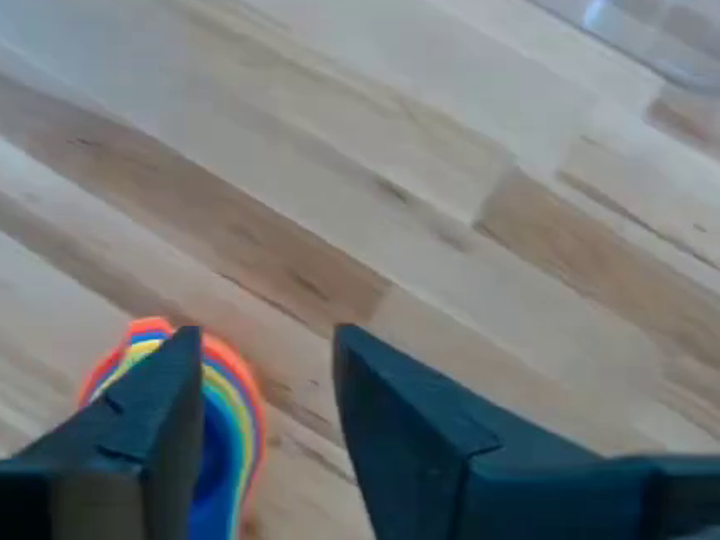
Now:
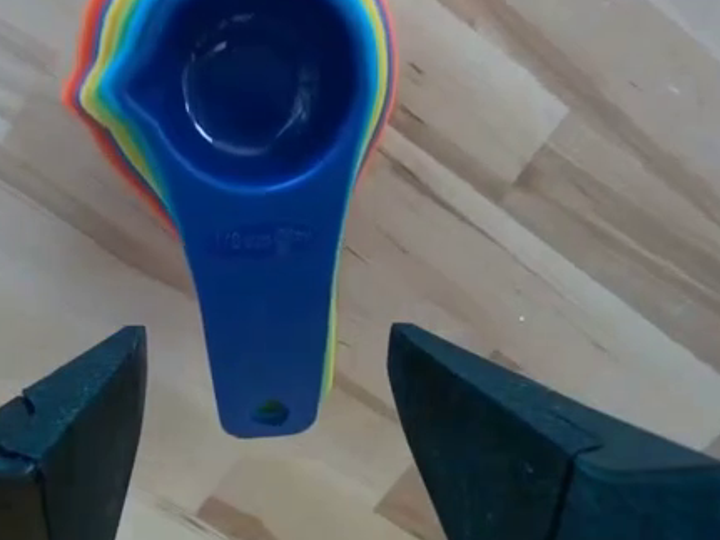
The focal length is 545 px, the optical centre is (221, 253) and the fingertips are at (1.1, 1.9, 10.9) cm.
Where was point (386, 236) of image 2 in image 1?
[303, 502]
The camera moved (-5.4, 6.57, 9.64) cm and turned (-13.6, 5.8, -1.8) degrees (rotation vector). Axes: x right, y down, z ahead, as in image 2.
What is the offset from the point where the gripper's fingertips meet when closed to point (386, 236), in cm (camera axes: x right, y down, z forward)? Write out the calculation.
Match in image 1: (303, 502)
Lens distortion: small
Without the rotation = (303, 502) rotated by (13.6, -5.8, 1.8) degrees = (238, 358)
Disparity in x = 238 - 386 = -148 px
Pixels from centre = 238 - 221 = 17 px
Depth = (focal length * move right - pixels from centre * move ahead) / disparity = (545 * (-5.4) - 17 * 9.64) / (-148) = (-2943 - 163.88) / (-148) = -3106.88 / (-148) = 21.0 cm
Right of the camera = (x - centre x) * depth / focal length = (386 - 221) * 21.0 / 545 = 6.4 cm
Down from the camera = (y - centre y) * depth / focal length = (236 - 253) * 21.0 / 545 = -0.7 cm
Offset = (right, down, depth) - fingertips = (6.4, -0.7, 21.0) - (1.1, 1.9, 10.9) = (5.3, -2.6, 10.1) cm
Between the fingers? no
